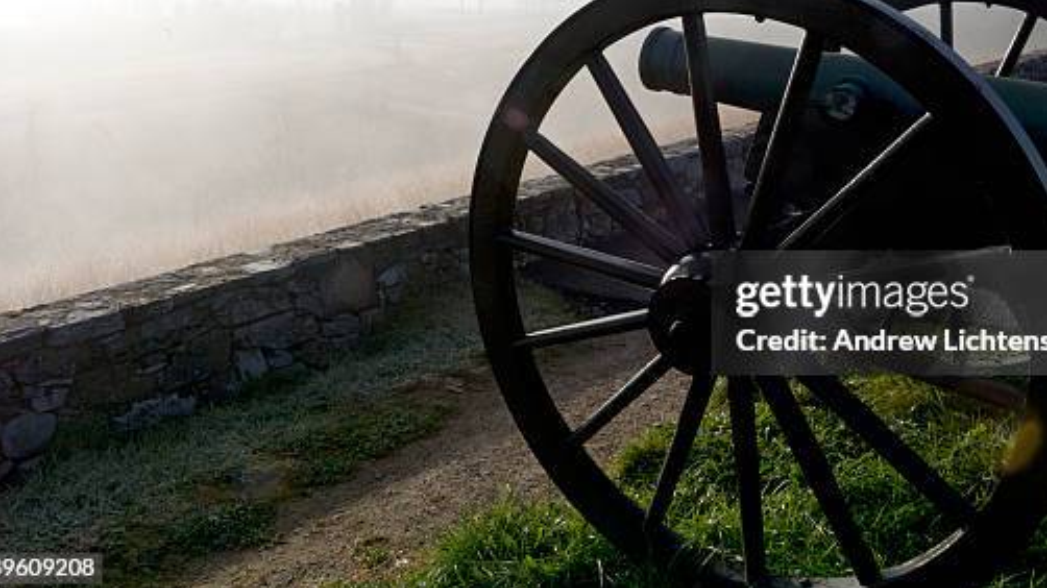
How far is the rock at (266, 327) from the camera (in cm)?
470.3
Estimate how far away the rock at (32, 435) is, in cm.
386.7
